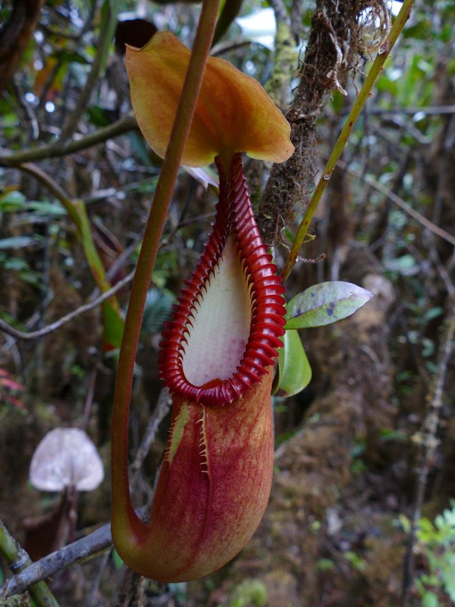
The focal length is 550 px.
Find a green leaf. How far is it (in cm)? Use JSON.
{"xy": [325, 304], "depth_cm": 24.1}
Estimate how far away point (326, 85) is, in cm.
24.7
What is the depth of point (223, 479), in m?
0.235
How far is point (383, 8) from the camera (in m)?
0.244
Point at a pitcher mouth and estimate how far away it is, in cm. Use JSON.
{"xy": [226, 306], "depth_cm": 27.0}
